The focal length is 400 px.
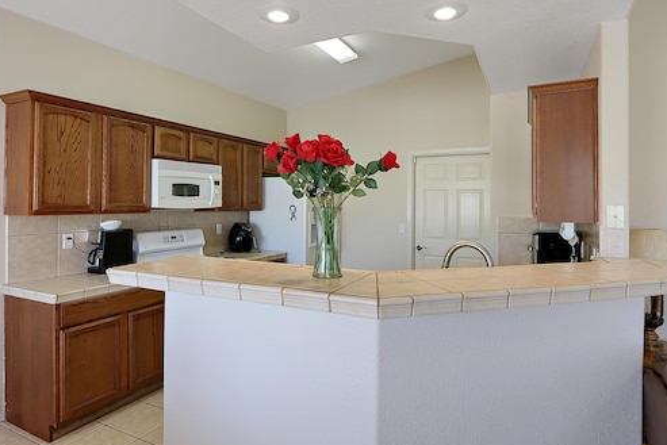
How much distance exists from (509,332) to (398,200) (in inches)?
134

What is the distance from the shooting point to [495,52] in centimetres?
227

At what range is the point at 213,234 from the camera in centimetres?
415

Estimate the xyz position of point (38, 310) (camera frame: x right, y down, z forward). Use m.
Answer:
(-1.74, 0.52, 2.38)

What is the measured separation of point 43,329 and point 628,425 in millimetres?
2895

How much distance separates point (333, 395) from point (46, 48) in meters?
2.92

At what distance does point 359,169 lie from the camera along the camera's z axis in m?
1.32

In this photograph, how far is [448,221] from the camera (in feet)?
14.6

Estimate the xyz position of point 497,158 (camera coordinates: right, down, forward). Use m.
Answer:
(1.45, -0.57, 3.52)

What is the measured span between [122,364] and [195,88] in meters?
2.53

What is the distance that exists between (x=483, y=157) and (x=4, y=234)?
4.19 meters

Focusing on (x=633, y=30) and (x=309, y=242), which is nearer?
(x=633, y=30)

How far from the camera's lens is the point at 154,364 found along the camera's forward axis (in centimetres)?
298

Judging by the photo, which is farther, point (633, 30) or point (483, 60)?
point (633, 30)

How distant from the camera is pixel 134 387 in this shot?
9.24 feet

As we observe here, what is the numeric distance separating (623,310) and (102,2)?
131 inches

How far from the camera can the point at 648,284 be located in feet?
4.29

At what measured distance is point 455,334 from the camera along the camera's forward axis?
1.29 metres

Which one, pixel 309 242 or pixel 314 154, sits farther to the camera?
pixel 309 242

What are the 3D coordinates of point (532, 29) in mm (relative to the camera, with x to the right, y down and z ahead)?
(953, -929, 1878)

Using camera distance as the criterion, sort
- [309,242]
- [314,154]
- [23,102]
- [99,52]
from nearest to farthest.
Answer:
[314,154] < [23,102] < [99,52] < [309,242]

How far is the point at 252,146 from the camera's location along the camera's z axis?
4257 mm

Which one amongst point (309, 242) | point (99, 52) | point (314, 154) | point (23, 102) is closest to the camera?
point (314, 154)
